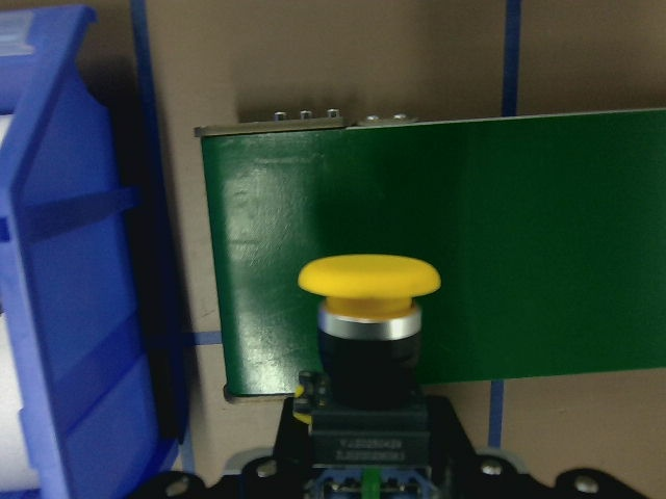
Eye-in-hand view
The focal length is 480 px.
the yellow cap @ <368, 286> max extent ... 48mm
